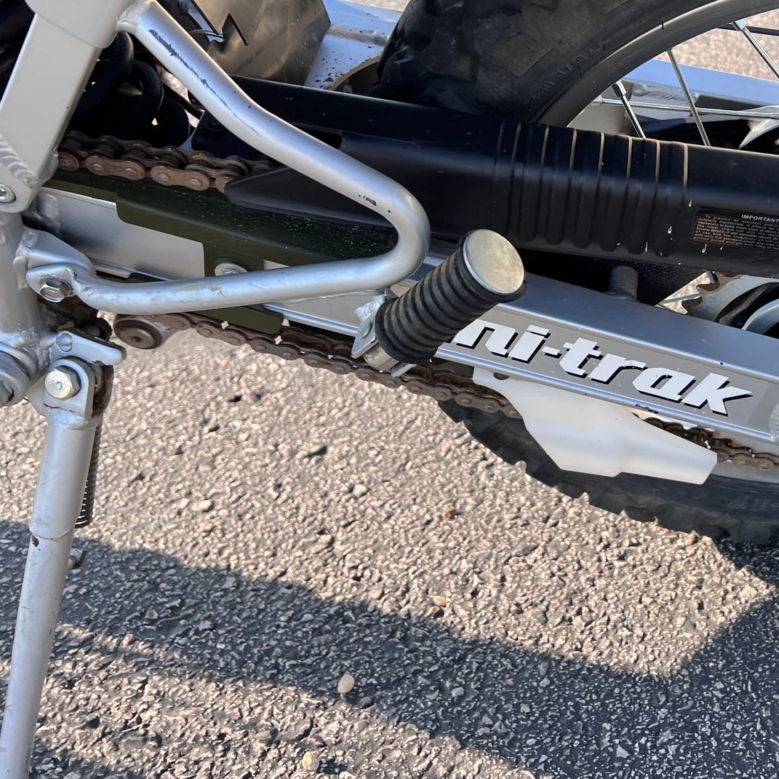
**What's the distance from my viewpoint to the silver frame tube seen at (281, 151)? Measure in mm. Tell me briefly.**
That's 777 mm.

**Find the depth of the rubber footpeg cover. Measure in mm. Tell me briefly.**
785 mm or so.

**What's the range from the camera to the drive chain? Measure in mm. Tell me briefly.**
It's about 995 mm away.

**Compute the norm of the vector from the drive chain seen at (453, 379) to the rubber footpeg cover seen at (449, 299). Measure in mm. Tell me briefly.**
It comes to 218 mm.

